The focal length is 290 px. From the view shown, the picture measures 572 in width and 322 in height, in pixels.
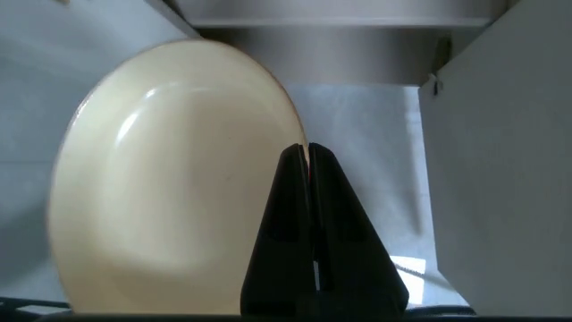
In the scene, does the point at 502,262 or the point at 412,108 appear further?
the point at 412,108

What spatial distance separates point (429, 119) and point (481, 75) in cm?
21.6

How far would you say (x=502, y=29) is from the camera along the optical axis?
31.2 centimetres

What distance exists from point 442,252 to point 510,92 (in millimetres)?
356

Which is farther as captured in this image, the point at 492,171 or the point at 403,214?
the point at 403,214

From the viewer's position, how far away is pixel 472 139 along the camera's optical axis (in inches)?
15.79

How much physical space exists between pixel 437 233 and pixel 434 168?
13.0 cm

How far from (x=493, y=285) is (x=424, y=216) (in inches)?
13.74

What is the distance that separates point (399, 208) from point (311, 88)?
37.9 centimetres

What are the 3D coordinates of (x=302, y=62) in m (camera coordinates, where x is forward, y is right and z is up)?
(0.671, 0.039, 0.224)

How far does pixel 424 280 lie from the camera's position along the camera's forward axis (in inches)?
28.58

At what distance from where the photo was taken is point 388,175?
2.428 feet

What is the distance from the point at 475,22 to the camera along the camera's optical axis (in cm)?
35.7

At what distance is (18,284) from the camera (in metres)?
0.630

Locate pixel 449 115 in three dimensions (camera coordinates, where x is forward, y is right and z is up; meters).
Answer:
(0.477, 0.267, 0.072)

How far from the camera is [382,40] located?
635 millimetres

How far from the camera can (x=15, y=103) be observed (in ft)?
1.905

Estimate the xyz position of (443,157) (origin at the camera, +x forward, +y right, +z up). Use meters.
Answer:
(0.515, 0.279, 0.003)

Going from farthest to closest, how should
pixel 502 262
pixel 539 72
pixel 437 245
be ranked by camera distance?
pixel 437 245, pixel 502 262, pixel 539 72

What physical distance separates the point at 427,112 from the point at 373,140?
18.2 centimetres

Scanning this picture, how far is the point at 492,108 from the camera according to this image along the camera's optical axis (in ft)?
1.129

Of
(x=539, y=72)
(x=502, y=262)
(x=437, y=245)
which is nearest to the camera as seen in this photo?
(x=539, y=72)

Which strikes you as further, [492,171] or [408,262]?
[408,262]
